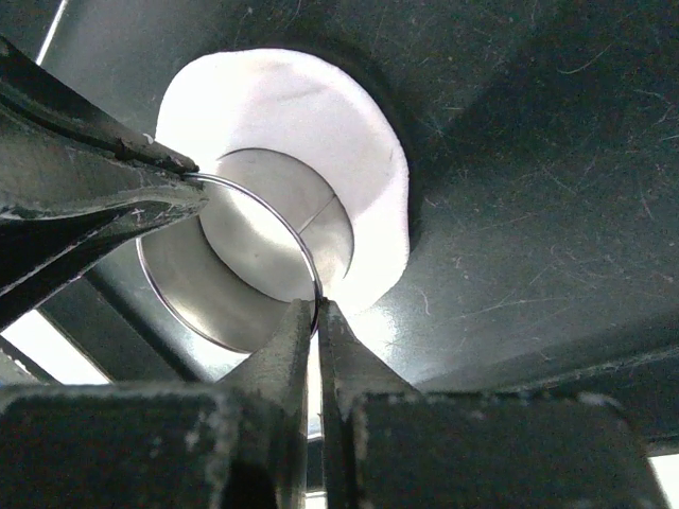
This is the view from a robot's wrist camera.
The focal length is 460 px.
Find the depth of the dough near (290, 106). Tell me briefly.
Maybe 14.2 cm.
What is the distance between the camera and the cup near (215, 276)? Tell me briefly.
17.4 cm or so.
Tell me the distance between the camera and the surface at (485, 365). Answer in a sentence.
The surface at (485, 365) sits about 17.2 cm away.
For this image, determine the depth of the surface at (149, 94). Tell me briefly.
Roughly 16.4 cm.
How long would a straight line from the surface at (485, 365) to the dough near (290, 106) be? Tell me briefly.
About 11.6 cm.
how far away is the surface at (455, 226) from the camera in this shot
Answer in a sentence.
The camera is 14.7 cm from the surface at (455, 226).
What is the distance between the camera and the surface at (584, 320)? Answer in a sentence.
The surface at (584, 320) sits about 14.8 cm away.
